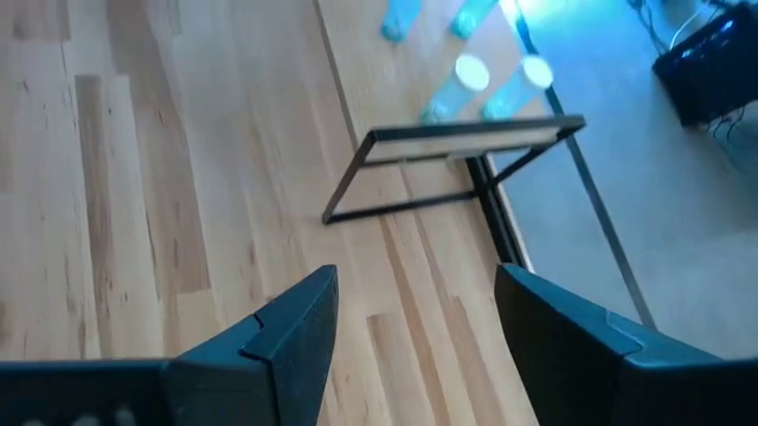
true width of the white cap at (471, 72) = 27mm.
the white cap at (471, 72) z-depth = 257mm.
